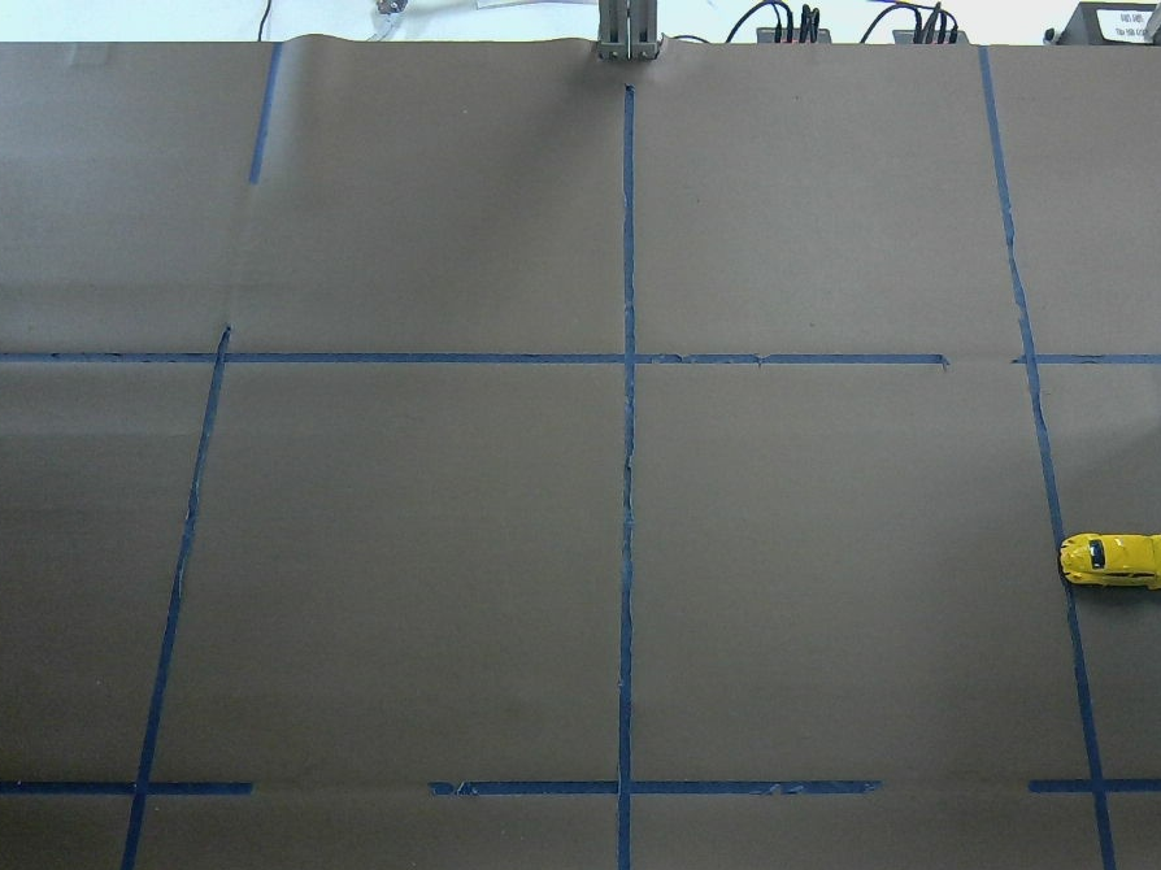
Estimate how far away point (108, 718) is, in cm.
77.0
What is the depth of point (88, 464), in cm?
85.7
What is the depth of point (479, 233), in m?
0.947
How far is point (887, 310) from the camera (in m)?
0.927
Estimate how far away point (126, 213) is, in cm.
95.4
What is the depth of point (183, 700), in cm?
78.3
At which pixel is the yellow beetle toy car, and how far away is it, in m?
(1108, 560), 0.791 m
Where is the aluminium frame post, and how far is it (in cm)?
(629, 29), 99.0 cm
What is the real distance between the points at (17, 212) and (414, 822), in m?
0.757
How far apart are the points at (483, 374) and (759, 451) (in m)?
0.279
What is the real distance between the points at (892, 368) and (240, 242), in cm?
67.7
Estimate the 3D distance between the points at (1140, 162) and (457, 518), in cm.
81.6
